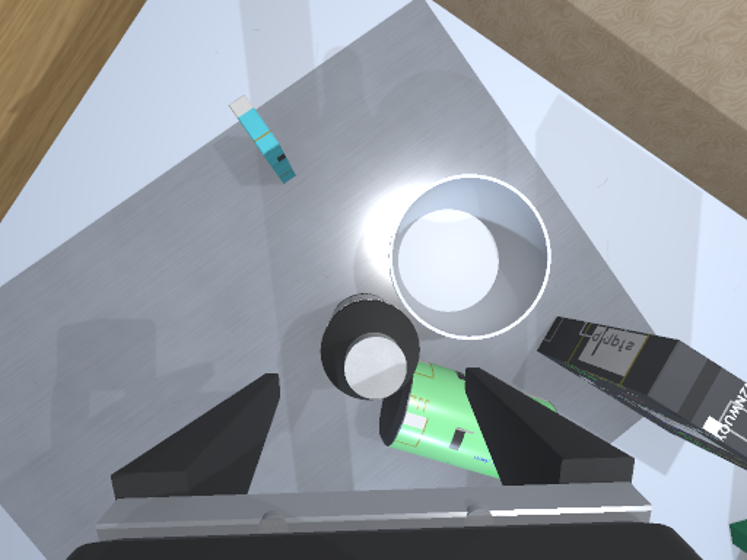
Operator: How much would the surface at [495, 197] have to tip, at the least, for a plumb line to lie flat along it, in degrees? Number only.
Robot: 10
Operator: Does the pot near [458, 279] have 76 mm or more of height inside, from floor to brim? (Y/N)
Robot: N
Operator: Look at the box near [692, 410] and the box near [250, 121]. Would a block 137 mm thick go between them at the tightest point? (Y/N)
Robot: Y
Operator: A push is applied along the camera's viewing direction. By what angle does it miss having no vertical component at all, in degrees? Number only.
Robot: 86
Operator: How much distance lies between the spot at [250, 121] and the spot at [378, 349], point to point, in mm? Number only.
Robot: 161
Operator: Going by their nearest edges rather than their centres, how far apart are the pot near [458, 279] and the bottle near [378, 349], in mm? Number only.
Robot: 4
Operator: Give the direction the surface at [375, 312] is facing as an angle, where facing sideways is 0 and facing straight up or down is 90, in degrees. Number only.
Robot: 34
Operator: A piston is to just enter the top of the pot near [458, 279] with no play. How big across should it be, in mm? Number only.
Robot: 108
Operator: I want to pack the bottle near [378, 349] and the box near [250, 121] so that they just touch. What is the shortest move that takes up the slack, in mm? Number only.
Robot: 108
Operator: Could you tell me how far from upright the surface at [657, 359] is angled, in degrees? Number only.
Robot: 1
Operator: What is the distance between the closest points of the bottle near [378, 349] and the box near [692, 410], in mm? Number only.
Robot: 123
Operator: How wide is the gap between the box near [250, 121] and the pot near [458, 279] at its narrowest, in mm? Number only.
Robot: 89
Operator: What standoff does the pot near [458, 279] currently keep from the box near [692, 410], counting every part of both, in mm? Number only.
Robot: 54
